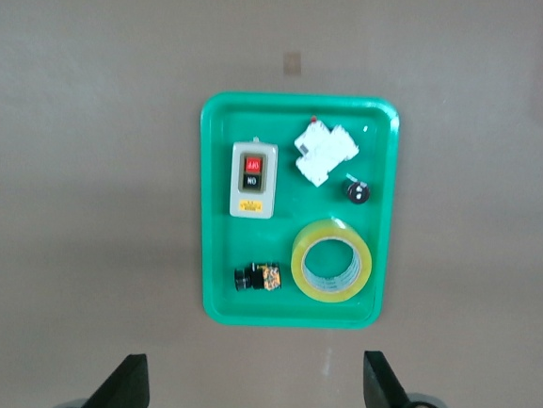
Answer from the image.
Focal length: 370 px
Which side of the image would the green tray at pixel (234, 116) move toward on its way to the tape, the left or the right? right
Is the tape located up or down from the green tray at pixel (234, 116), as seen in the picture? down
